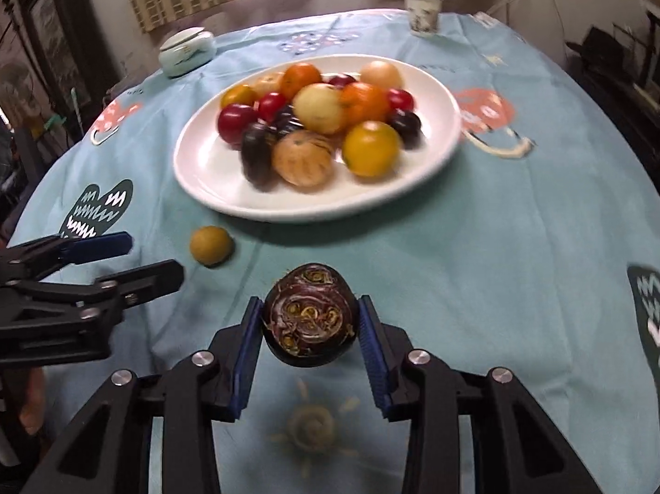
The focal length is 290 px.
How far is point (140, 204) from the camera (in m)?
0.251
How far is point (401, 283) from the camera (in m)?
0.156
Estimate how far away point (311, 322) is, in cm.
10.5
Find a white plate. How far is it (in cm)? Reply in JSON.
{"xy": [205, 166], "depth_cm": 24.2}
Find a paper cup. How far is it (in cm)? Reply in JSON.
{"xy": [422, 9], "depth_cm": 36.6}
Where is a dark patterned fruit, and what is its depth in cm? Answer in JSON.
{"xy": [311, 311], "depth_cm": 10.7}
